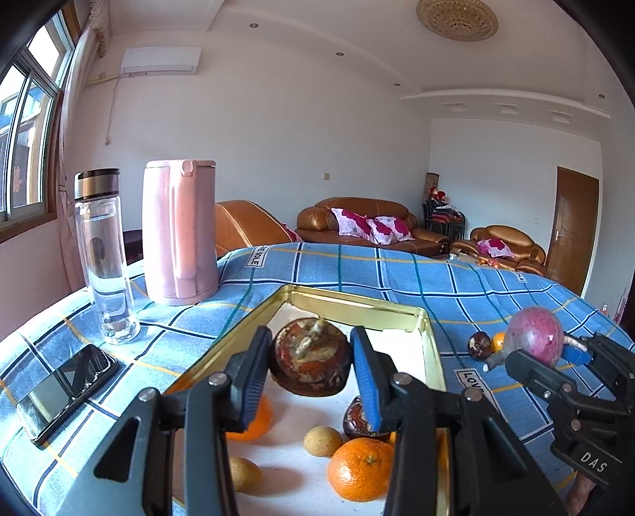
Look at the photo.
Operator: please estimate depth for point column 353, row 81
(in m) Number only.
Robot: 2.572
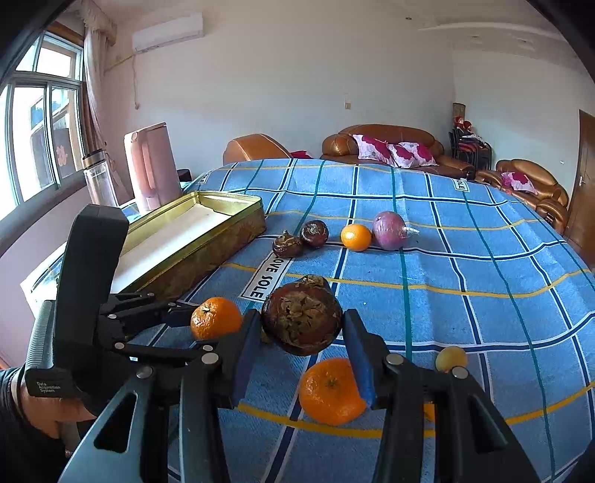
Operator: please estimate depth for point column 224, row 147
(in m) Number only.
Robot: 2.276
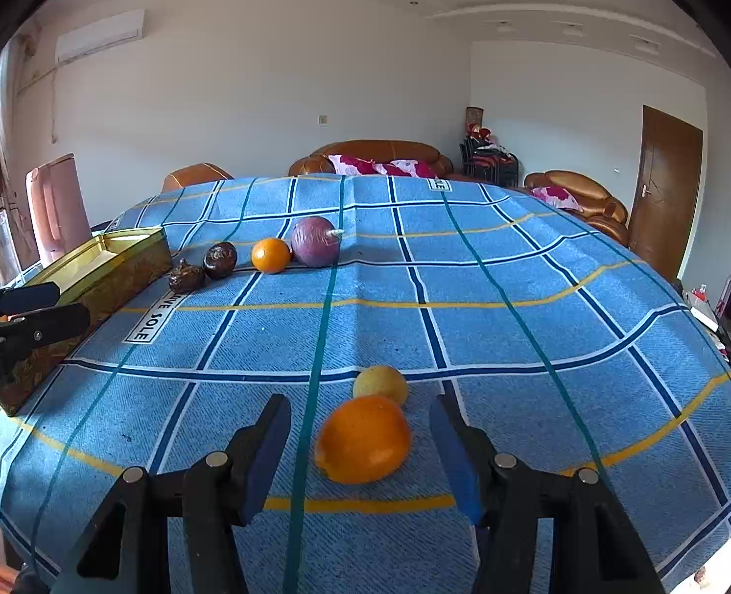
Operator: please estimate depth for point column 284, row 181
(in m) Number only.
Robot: 0.450
